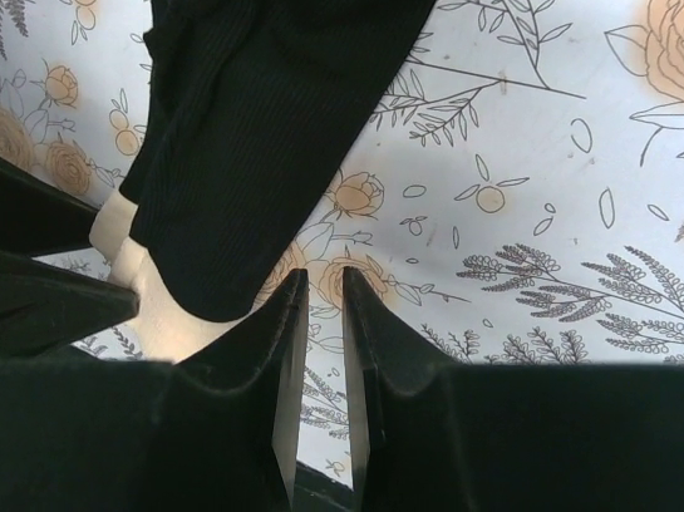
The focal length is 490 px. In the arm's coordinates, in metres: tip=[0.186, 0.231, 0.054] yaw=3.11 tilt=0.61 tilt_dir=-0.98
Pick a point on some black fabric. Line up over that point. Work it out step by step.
Black fabric: pixel (276, 57)
Going straight down, the gripper lands at: (368, 228)
Error right in the picture: about -0.027 m
Error up in the picture: about 0.062 m
Picture right, in the arm's axes = (cos(yaw), sin(yaw)) = (cos(3.11), sin(3.11)) = (-1.000, 0.032)
Picture up, in the arm's axes = (-sin(yaw), cos(yaw)) = (-0.032, -1.000)
Move = error right * picture right + error up * picture up = -0.027 * (-1.000, 0.032) + 0.062 * (-0.032, -1.000) = (0.025, -0.063) m
Goal = tip + move = (0.186, 0.231) + (0.025, -0.063) = (0.211, 0.168) m
Distance to move = sqrt(0.025^2 + (-0.063)^2) = 0.068 m
Already lined up (within 0.02 m)? 0.068 >= 0.02, so no
